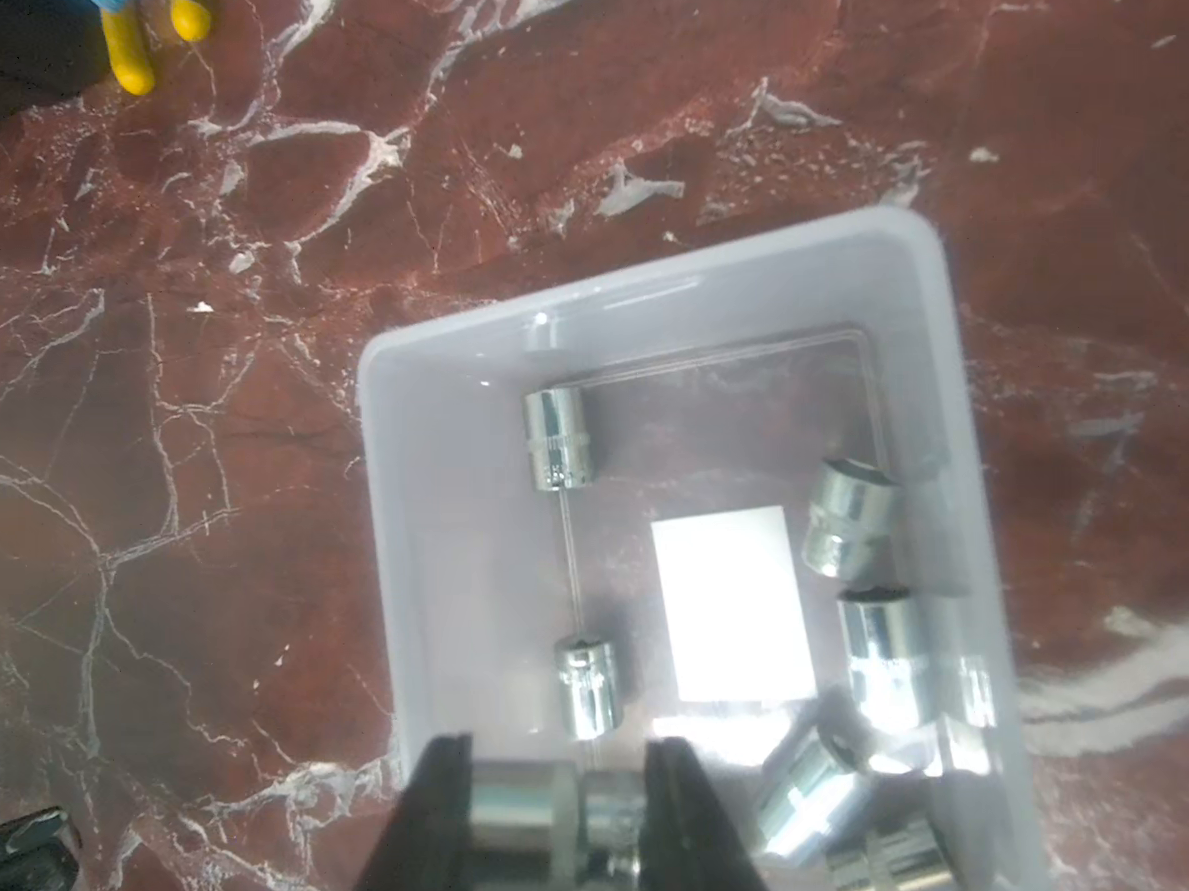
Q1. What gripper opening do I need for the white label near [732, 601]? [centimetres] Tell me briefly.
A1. The width of the white label near [732, 601] is 3.5 centimetres.

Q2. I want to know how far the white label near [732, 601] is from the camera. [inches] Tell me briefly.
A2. The white label near [732, 601] lies at roughly 7.1 inches from the camera.

